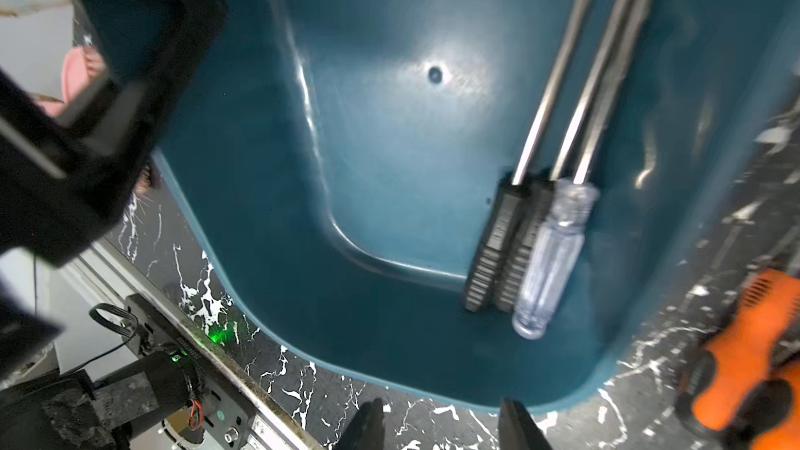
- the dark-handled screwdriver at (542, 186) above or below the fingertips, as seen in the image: Above
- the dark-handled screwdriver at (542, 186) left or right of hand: Right
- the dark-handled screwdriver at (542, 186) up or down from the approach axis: Up
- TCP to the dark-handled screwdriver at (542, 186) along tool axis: 85mm
